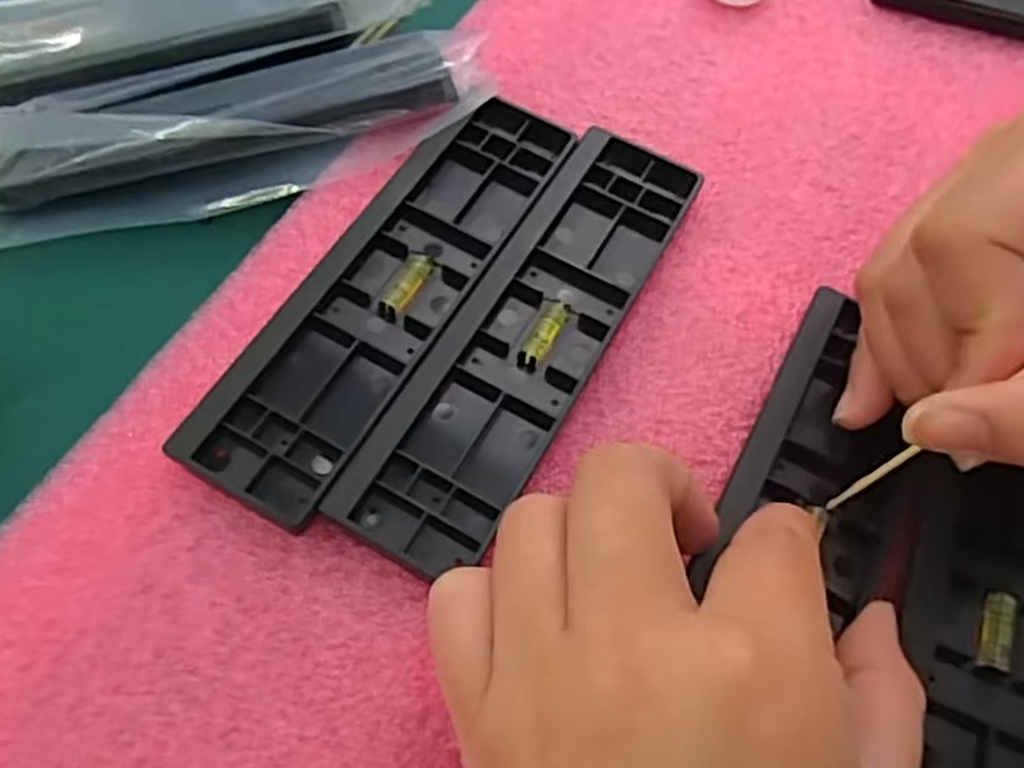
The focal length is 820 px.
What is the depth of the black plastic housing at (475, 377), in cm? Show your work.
Edge pixels: (648, 150), (387, 556)
Actual span ≈ 14.1 cm
Span in pixels = √((648 − 387)² + (556 − 150)²) = 483 px
Depth = focal length × actual span / span in pixels = 820 × 14.1 / 483 = 23.9 cm
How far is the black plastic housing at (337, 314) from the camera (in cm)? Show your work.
Edge pixels: (509, 103), (231, 498)
Actual span ≈ 14.4 cm
Span in pixels = √((509 − 231)² + (498 − 103)²) = 483 px
Depth = focal length × actual span / span in pixels = 820 × 14.4 / 483 = 24.4 cm
